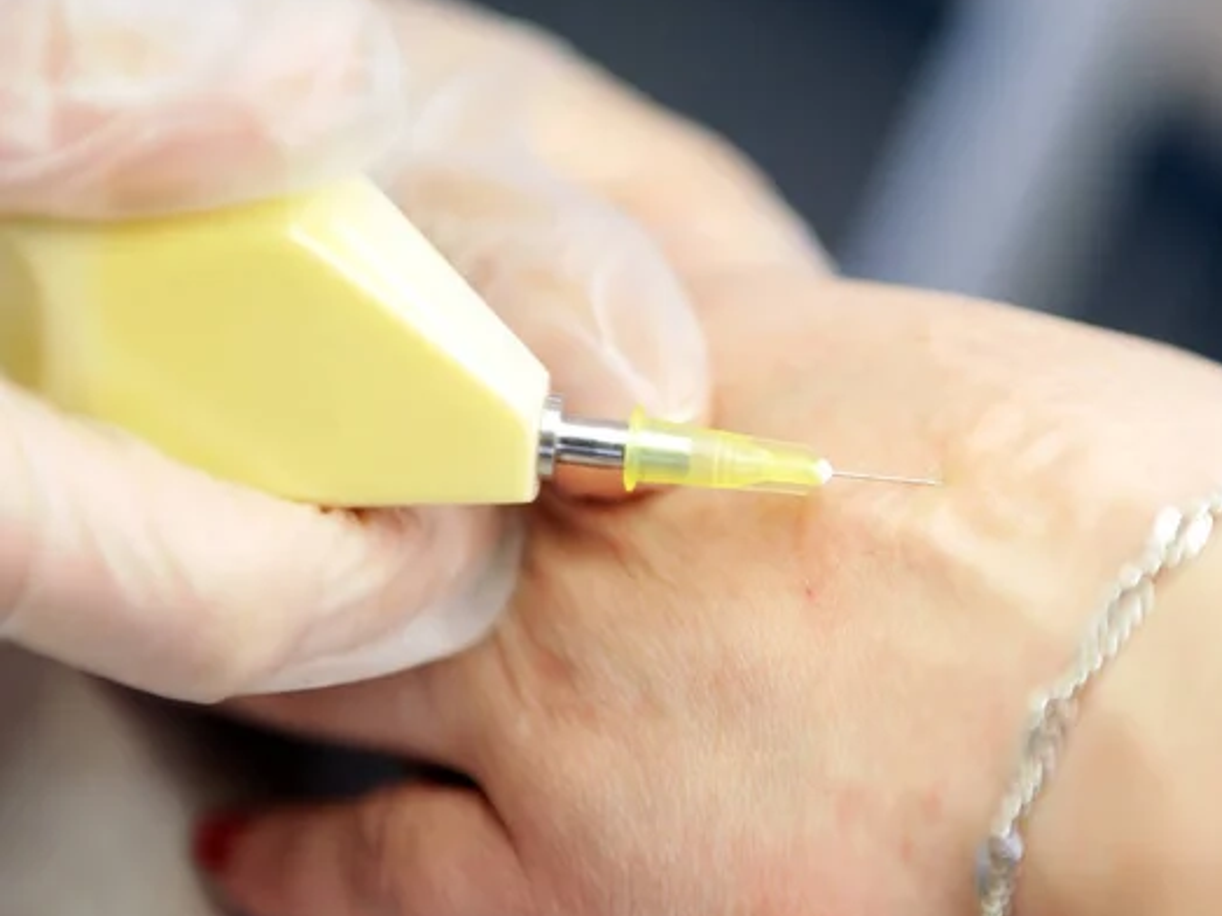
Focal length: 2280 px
What distance is there between the metal needle located at (886, 480) and point (94, 31)? Report lengths in inches. Roughly is fine. -> 4
What depth does the camera see the metal needle at? Report lengths in inches. Roughly is fine. -> 11
What is the distance between the camera and point (94, 31)? Report lengths in inches. Roughly is fine. -> 9
What's the camera's distance to point (587, 769)? Report lengths in inches. Roughly is fine. -> 11
what is distance of point (1213, 440) to the camera
Report lengths in inches. Roughly is fine. -> 10
I'd like the distance from the camera to point (5, 96). Report lengths in inches. Roughly is fine. -> 9
